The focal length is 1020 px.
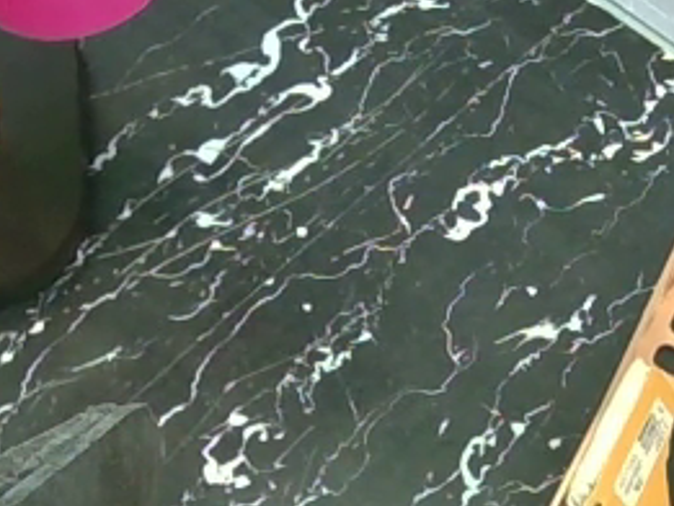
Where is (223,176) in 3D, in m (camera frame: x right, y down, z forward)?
(-0.066, -0.044, 0.618)

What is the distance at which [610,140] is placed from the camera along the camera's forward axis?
24.20 inches

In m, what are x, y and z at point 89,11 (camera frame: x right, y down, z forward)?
(-0.100, -0.098, 0.436)

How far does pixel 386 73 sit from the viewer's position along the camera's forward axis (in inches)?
25.56

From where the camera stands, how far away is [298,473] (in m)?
0.524

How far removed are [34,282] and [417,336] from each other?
21.2 centimetres

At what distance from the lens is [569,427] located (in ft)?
1.723

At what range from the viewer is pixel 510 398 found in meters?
0.536

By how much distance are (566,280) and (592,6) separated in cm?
20.9

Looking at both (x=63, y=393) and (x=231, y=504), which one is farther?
(x=63, y=393)

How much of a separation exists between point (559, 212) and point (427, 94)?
0.379 feet

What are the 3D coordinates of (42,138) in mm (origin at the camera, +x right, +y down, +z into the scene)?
(-169, -66, 618)

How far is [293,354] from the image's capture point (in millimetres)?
557

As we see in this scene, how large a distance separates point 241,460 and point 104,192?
0.188m

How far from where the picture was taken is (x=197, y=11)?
682mm

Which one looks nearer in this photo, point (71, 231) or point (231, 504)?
point (231, 504)

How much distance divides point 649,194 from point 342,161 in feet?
0.608

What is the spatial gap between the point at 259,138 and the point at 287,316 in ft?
0.402

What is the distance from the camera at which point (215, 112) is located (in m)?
0.641

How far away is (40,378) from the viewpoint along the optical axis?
1.838ft
